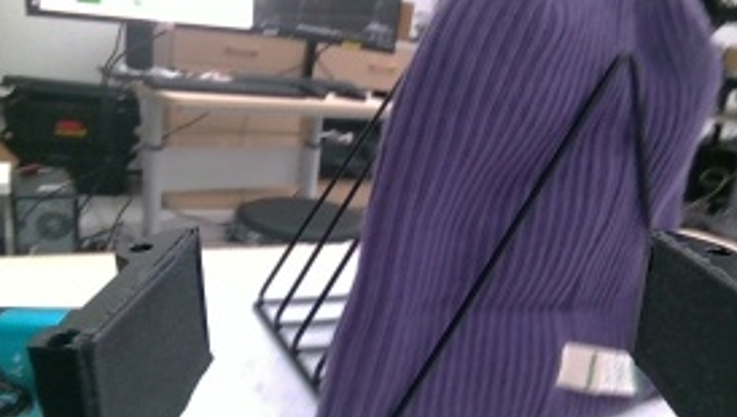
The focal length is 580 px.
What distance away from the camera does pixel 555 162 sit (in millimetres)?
241

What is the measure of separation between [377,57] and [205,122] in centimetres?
85.0

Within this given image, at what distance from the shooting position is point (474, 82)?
0.699ft

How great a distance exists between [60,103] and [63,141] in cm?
16.4

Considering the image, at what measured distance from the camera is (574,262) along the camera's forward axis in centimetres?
26.5

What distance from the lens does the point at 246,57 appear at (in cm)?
256.6

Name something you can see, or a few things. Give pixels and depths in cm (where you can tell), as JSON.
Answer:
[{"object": "label", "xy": [595, 372], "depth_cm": 28.2}, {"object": "black wire rack", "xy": [332, 302]}]

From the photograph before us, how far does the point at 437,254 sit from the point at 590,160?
0.276 ft

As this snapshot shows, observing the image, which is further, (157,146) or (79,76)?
(79,76)

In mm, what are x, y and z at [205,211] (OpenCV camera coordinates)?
(-733, 14, 2619)

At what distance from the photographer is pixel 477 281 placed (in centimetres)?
23.6

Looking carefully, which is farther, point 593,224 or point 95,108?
point 95,108

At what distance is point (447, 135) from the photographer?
21.4cm

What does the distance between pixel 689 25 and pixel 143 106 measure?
179.6 cm

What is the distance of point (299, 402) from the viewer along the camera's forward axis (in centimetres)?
27.4

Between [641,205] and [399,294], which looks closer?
[399,294]

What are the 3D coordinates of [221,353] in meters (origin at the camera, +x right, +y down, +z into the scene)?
(-0.079, 0.078, 0.308)

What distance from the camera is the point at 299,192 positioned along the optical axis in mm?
2175
